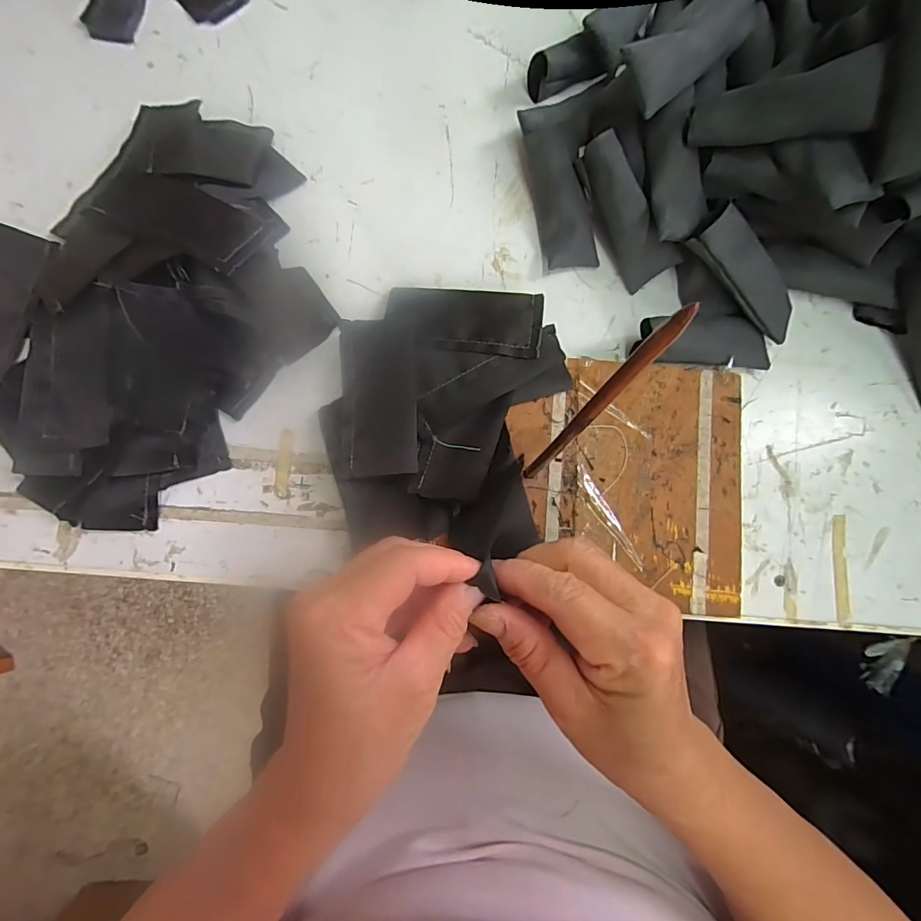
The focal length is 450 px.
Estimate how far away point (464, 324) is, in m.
0.332
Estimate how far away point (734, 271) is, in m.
0.318
